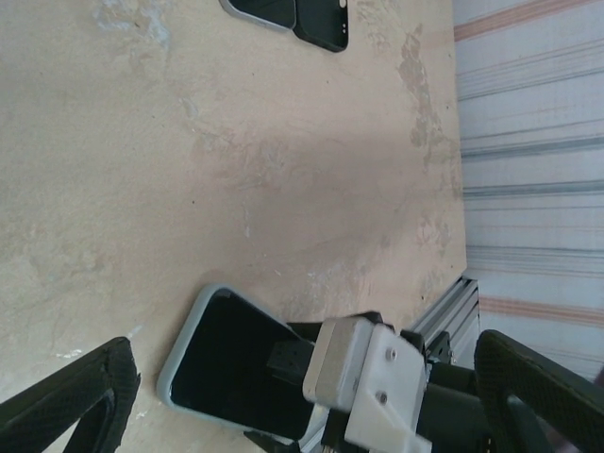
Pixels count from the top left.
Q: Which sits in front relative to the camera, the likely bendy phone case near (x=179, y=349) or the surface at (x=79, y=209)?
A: the surface at (x=79, y=209)
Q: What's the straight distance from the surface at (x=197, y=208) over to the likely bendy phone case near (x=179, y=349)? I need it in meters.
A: around 0.083 meters
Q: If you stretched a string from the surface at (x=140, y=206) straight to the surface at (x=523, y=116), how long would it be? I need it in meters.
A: around 0.672 meters
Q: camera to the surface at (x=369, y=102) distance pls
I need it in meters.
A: around 0.390 meters
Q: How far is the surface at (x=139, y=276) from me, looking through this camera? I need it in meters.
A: around 0.196 meters
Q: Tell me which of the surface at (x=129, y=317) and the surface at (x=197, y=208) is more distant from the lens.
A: the surface at (x=197, y=208)
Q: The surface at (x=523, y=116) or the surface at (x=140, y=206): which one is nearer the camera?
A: the surface at (x=140, y=206)
